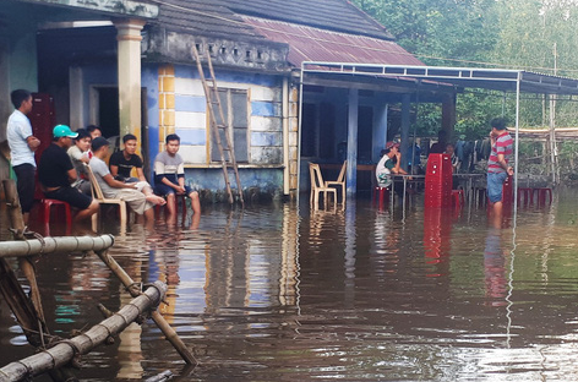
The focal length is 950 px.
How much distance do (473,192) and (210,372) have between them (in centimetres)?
1680

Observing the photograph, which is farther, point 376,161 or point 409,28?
point 409,28

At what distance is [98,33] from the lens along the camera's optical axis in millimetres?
17117

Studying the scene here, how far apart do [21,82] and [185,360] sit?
42.2 feet

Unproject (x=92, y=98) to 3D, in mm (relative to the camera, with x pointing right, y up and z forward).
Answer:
(-3649, 1719, 17903)

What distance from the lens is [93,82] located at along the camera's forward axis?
17857 millimetres

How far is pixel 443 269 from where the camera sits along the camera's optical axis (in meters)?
8.83

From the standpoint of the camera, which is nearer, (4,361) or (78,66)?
(4,361)

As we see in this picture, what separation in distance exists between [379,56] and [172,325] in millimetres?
17660

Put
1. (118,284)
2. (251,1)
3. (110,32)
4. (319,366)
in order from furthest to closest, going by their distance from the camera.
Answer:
1. (251,1)
2. (110,32)
3. (118,284)
4. (319,366)

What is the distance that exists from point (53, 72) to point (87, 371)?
14.0 metres

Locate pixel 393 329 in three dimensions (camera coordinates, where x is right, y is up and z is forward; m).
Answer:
(0.67, -0.89, 6.06)

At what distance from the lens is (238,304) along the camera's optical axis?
7001mm

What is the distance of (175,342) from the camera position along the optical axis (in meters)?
5.07

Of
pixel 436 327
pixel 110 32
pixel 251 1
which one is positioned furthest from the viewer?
pixel 251 1

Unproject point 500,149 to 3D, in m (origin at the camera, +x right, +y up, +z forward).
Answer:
(3.37, 0.66, 14.99)

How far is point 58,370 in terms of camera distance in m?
3.89

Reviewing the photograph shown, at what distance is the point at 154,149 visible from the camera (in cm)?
1711

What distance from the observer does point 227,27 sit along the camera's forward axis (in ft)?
62.5

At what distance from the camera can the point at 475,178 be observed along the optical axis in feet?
78.4

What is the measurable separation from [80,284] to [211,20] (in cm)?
1188

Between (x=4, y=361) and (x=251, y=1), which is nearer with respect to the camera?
(x=4, y=361)

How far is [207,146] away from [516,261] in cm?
955
